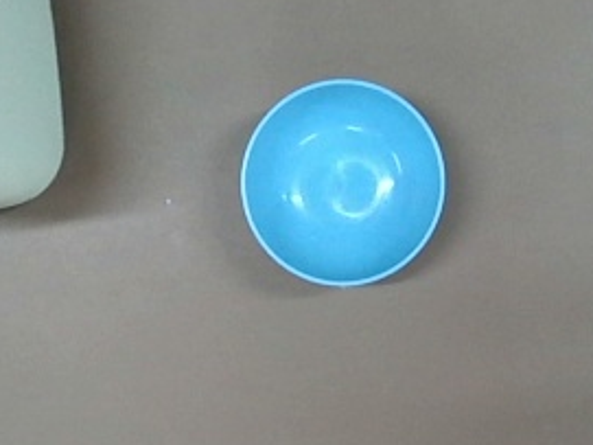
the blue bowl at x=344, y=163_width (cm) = 13.8
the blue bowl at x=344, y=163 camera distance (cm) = 59.6
